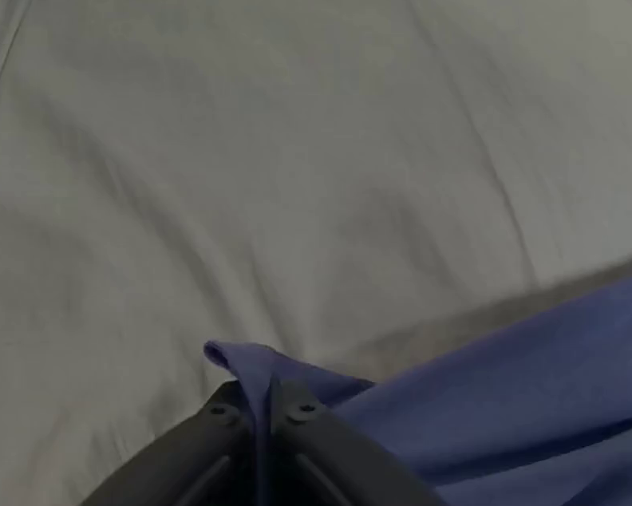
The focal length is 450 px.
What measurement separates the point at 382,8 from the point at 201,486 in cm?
26.6

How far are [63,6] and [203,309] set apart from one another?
0.248 m

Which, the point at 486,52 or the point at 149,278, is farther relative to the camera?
the point at 486,52

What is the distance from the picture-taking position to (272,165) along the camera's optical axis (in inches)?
7.85

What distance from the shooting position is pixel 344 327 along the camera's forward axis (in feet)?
0.561

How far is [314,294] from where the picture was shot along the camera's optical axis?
0.578 feet

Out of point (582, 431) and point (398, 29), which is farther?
point (398, 29)

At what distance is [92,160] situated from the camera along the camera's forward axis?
0.198 meters

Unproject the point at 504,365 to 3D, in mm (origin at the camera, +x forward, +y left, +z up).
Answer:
(158, -70, -42)

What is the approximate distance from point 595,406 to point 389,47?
20.4 centimetres

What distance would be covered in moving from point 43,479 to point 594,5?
1.418 ft

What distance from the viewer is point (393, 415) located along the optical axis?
0.482ft

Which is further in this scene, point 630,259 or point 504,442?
point 630,259

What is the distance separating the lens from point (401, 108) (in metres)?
0.215

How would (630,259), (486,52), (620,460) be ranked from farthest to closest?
(486,52) > (630,259) > (620,460)

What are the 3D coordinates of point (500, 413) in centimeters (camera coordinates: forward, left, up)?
(15.2, -6.7, -5.9)

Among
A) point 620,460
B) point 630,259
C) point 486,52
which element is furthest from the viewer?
point 486,52

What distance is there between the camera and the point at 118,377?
0.159m

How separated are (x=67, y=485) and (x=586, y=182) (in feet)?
0.867

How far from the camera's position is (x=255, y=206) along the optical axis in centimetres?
19.1

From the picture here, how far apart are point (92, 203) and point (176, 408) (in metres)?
0.100

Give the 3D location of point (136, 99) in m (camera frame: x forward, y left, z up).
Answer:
(0.215, 0.093, 0.080)

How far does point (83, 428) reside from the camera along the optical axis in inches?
5.92
